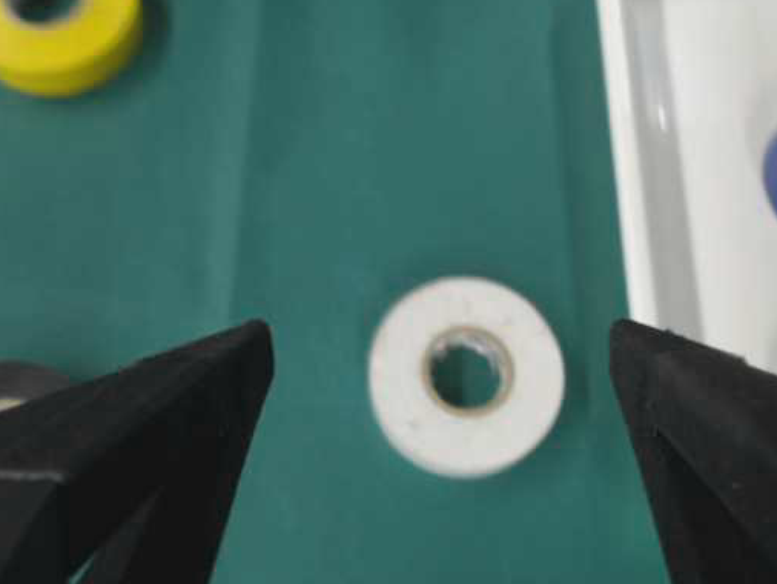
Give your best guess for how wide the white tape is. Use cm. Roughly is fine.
Maybe 7 cm.
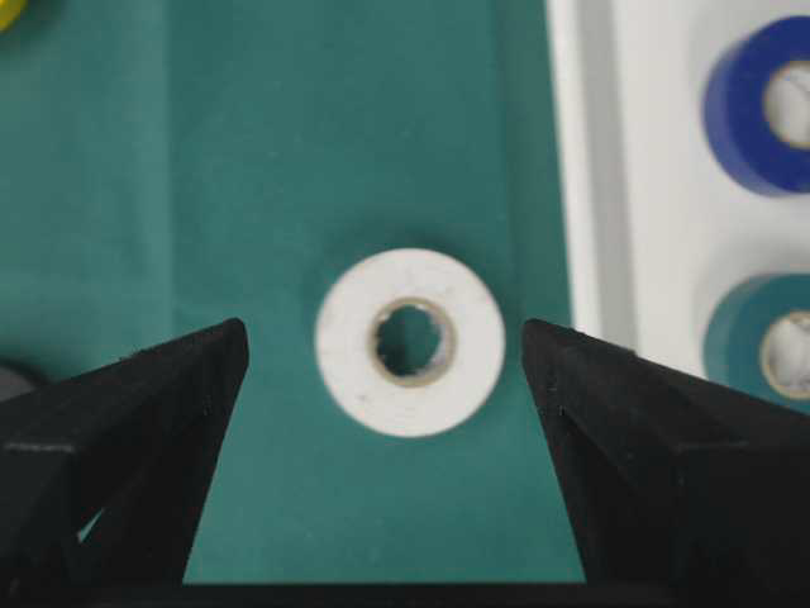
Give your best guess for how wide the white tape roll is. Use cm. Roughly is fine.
Maybe 7 cm.
